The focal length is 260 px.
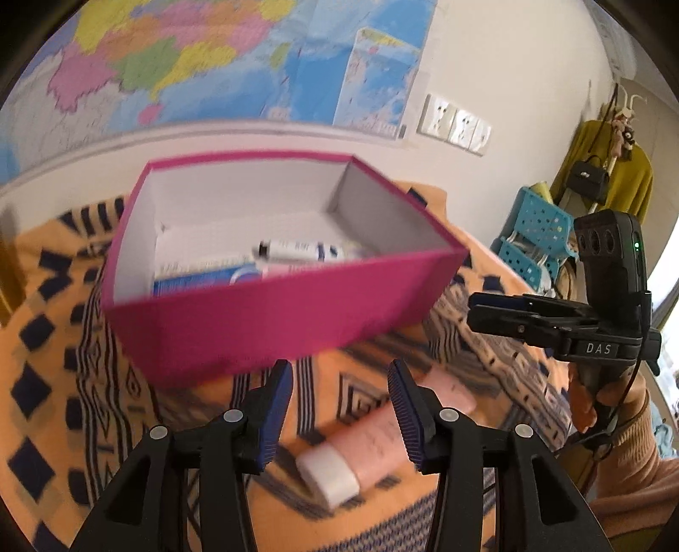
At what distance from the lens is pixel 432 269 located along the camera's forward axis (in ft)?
0.711

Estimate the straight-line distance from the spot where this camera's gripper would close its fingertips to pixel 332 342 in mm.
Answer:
99

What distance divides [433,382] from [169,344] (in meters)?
0.213

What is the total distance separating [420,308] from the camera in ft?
0.877

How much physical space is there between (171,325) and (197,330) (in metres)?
0.017

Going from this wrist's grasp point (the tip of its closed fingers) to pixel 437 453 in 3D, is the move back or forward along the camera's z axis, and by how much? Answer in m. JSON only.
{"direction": "back", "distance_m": 0.068}

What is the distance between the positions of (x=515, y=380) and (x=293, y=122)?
45.5 centimetres

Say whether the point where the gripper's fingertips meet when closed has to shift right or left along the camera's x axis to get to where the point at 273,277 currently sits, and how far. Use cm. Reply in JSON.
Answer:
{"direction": "left", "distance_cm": 3.6}

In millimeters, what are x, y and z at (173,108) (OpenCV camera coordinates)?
(-215, -244, 217)

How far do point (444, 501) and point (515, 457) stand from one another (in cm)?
2.7

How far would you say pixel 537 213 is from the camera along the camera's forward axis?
67.5 cm

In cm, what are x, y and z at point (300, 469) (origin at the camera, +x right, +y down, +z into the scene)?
(-2.6, 11.0, 14.1)

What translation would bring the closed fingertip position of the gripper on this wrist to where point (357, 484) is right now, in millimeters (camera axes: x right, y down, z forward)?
(11, 80, 1)

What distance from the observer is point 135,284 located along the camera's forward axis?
0.539ft

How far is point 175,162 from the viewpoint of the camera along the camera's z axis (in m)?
0.238

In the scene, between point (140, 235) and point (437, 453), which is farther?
point (140, 235)

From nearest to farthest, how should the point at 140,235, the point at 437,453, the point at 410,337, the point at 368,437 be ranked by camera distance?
the point at 437,453, the point at 368,437, the point at 140,235, the point at 410,337

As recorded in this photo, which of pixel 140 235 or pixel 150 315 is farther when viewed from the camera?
pixel 140 235

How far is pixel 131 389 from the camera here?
0.503ft

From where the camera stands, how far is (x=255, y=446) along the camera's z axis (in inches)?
2.64

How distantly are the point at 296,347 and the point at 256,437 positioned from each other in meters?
0.138

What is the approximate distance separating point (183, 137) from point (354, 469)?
1.334 feet

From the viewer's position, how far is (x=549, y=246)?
66.8 centimetres

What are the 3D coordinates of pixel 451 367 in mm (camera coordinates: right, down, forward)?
(118, 74, 253)

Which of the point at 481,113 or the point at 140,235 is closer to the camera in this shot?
the point at 140,235

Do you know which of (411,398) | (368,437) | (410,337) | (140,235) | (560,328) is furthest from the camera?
(410,337)

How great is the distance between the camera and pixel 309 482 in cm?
13.8
